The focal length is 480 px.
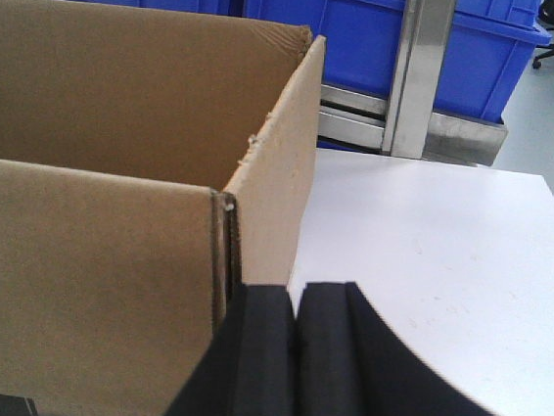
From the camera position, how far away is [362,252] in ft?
1.846

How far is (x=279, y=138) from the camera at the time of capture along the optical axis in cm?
25.3

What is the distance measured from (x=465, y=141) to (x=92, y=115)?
57.7 centimetres

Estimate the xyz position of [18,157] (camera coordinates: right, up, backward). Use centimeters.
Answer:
(-26.5, 5.3, -50.6)

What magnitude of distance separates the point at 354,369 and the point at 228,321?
2.6cm

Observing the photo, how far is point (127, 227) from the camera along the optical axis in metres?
0.190

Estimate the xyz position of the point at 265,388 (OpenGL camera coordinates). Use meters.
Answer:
(-0.002, -0.027, -0.075)

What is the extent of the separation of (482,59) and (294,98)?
0.561 metres

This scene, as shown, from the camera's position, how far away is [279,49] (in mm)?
408

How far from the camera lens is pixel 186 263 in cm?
19.3

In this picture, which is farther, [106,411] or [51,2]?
[51,2]

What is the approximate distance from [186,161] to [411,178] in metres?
0.362

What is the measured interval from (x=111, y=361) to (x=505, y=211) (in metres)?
0.563

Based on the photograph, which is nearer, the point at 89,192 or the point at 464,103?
the point at 89,192

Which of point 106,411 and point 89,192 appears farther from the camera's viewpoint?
point 106,411

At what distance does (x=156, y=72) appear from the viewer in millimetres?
438

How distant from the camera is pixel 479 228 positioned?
0.610 metres

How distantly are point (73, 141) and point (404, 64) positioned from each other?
46.8 centimetres

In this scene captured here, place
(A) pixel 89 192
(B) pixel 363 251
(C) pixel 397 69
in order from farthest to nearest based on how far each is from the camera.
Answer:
(C) pixel 397 69, (B) pixel 363 251, (A) pixel 89 192

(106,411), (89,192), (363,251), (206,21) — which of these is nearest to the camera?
(89,192)

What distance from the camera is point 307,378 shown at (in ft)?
0.261

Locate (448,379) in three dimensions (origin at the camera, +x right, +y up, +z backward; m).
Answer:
(0.149, -0.149, -0.428)

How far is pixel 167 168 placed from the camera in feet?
1.605
